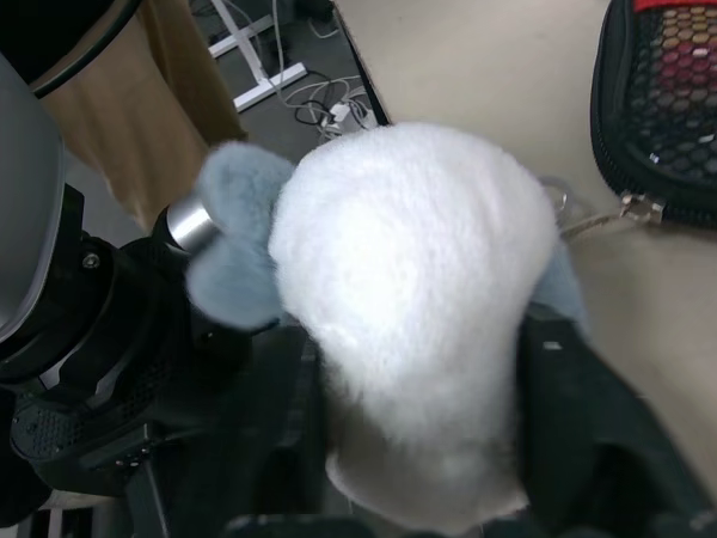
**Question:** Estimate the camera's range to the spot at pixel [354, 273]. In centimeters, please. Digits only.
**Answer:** 7.0

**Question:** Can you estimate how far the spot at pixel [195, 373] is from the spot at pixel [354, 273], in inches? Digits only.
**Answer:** 7.2

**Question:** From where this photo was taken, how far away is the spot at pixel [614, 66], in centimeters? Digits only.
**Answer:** 14.1

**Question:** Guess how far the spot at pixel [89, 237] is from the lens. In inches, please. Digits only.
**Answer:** 8.6

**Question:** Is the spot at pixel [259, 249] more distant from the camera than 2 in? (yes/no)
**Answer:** yes

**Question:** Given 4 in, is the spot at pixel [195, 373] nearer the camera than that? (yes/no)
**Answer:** no

